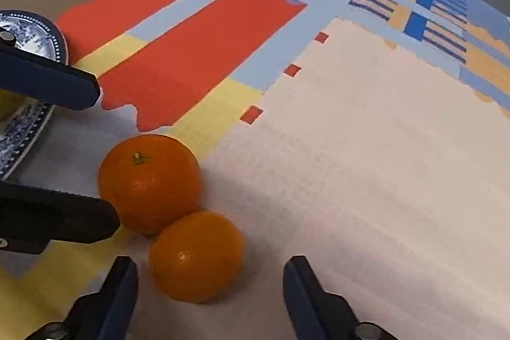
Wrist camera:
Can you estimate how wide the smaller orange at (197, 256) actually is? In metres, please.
0.034 m

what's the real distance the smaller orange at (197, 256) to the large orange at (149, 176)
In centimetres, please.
3.4 cm

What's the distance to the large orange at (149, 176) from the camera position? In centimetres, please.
12.5 cm

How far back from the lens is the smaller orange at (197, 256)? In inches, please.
4.4 in

